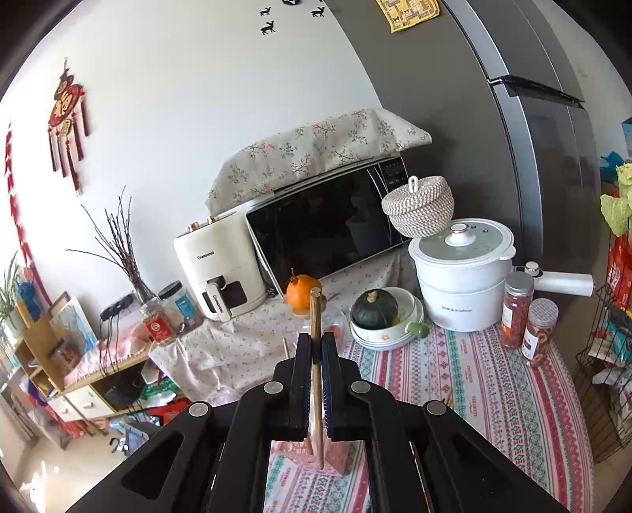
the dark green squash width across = 10.0 centimetres
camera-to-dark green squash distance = 48.9 centimetres
